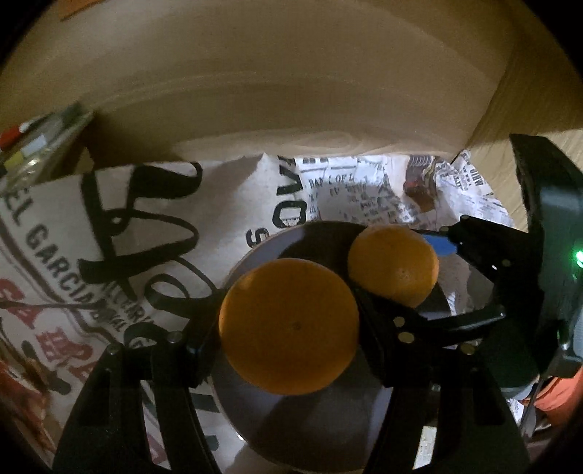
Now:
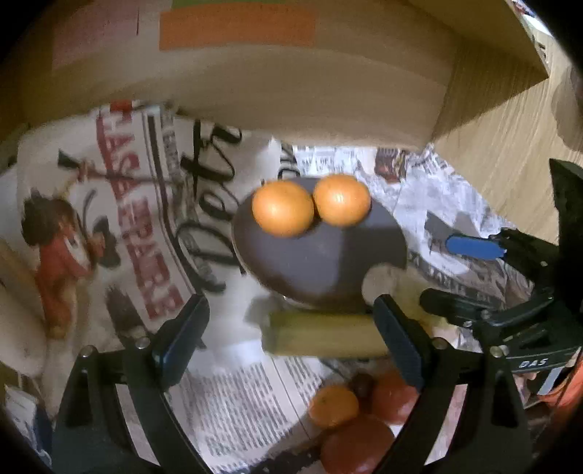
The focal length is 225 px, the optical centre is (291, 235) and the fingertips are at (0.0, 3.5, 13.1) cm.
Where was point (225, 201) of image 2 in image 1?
[188, 285]
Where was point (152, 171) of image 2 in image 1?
[45, 298]
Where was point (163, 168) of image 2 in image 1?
[58, 291]
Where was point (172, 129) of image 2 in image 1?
[38, 223]
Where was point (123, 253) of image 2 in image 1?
[69, 378]
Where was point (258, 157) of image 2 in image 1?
[238, 195]
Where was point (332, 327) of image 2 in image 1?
out of view
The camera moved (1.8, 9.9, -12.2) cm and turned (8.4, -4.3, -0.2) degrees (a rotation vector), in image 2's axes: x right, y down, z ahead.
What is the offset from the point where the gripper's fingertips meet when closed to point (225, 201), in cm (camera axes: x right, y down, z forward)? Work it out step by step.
In image 1: (188, 285)
Lens distortion: small
Without the rotation = (188, 285) rotated by (-8.4, 4.3, 0.2) degrees = (204, 319)
Parallax in y = 319 - 201 = 118 px
Pixels from centre = 319 - 235 = 84 px
Depth = (focal length * move down - pixels from centre * move ahead) / parallax = (225 * 9.9 - 84 * (-12.2)) / 118 = (2227.5 - (-1024.8)) / 118 = 3252.3 / 118 = 27.6 cm
Right of the camera ~ -8.4 cm
Down from the camera ~ -4.2 cm
Offset = (right, down, depth) - fingertips = (-8.4, -4.2, 27.6) - (0.0, 3.5, 13.1) = (-8.4, -7.7, 14.5) cm
Between the fingers? no
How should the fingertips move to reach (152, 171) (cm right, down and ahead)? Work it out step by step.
In image 1: (45, 298)
Lens distortion: too large to triangulate
Estimated depth ~ 18.1 cm
Right of the camera ~ -13.4 cm
Down from the camera ~ -6.1 cm
Offset = (right, down, depth) - fingertips = (-13.4, -6.1, 18.1) - (0.0, 3.5, 13.1) = (-13.4, -9.6, 5.0) cm
Between the fingers? no
